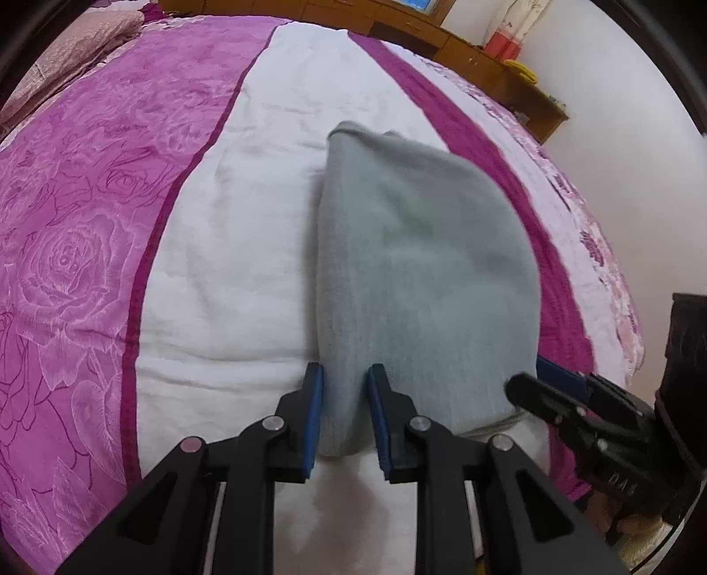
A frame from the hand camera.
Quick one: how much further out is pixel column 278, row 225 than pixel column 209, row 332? about 4.1 cm
